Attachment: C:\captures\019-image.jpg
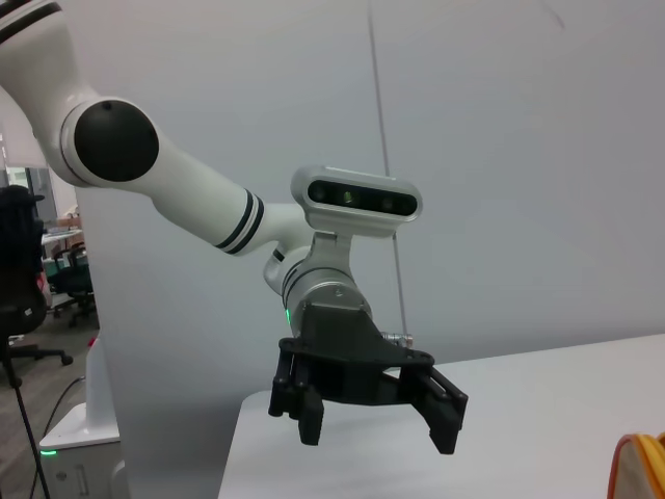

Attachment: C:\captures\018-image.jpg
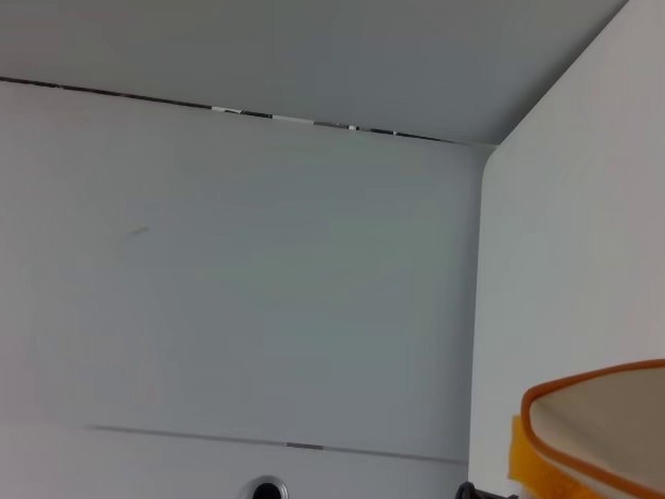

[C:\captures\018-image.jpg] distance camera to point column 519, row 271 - 686 millimetres.
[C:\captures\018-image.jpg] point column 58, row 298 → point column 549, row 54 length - 630 millimetres.
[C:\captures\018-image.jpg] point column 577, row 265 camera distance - 548 millimetres.
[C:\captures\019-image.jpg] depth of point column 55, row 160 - 460 millimetres.
